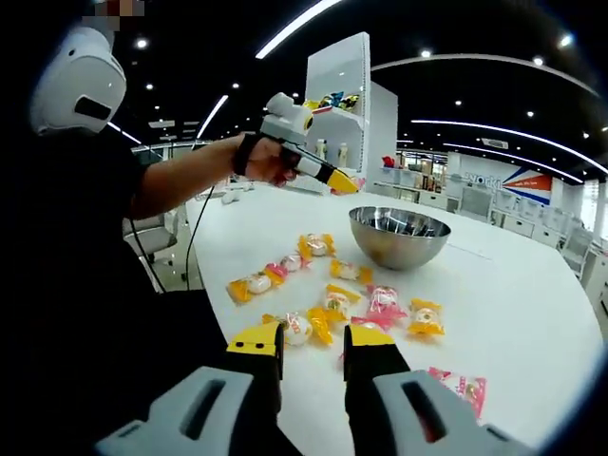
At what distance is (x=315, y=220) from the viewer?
634mm

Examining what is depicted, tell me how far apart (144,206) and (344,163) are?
123.5cm

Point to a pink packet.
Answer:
(463, 387)

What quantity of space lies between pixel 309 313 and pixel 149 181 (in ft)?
1.139

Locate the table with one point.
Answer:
[532, 305]

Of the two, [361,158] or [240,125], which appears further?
[240,125]

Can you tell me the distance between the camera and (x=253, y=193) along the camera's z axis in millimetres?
1147

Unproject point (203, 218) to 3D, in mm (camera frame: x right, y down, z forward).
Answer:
(-375, -38, 617)

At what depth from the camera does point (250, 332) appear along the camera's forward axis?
0.086 metres

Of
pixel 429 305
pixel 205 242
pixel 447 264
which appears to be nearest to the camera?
pixel 429 305

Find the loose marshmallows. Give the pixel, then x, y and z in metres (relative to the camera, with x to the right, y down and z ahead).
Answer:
(335, 305), at (0.027, 0.091, 0.226)

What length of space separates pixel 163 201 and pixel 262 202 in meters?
0.596

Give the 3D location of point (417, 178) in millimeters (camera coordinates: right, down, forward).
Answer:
(1379, -672, 2331)

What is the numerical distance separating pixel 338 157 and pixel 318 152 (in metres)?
0.197

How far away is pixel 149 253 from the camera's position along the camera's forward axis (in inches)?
42.81

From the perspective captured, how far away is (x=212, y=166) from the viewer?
29.3 cm

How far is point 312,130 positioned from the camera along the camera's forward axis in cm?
149.0

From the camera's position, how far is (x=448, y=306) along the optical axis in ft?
0.765

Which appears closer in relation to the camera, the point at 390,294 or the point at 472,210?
the point at 390,294

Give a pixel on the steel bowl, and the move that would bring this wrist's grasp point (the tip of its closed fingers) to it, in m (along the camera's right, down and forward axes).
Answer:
[398, 237], offset (0.111, -0.044, 0.141)

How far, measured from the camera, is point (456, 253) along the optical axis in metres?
0.422
